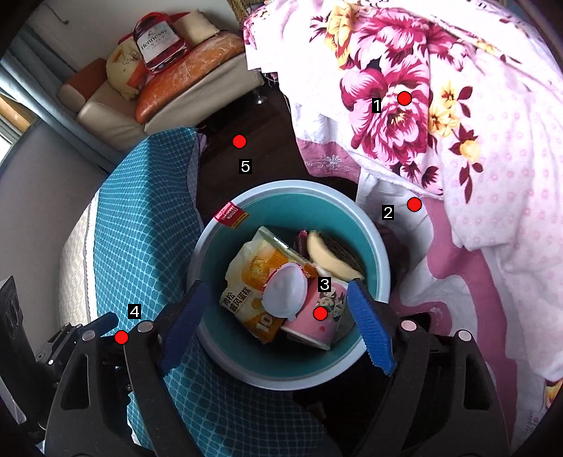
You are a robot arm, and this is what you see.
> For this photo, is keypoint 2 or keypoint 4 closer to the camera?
Keypoint 4
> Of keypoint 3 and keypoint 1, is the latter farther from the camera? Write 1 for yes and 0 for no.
0
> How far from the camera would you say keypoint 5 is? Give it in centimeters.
~103.4 cm
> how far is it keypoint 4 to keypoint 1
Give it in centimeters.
~24.6 cm
